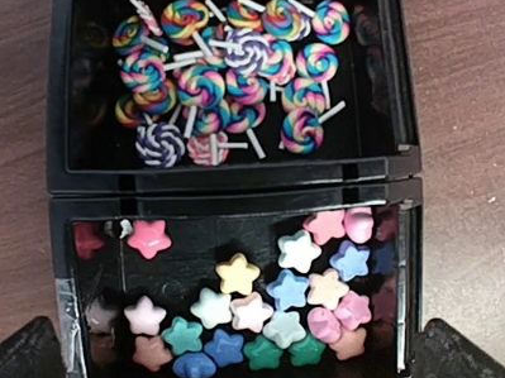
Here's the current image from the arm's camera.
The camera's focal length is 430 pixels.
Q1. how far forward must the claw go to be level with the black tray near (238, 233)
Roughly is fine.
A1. 13 cm

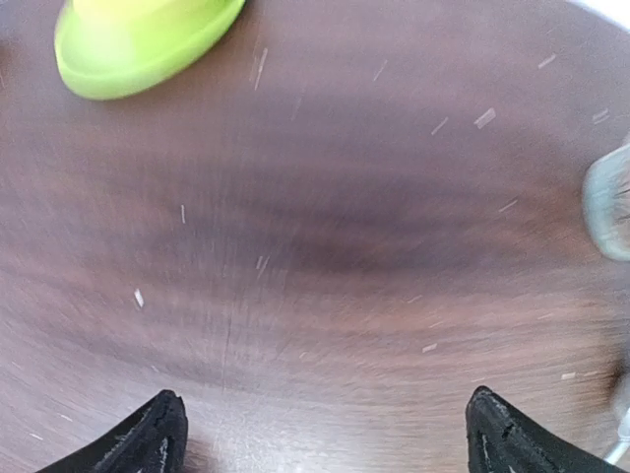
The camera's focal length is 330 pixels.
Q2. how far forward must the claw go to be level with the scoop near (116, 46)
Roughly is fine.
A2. 12 cm

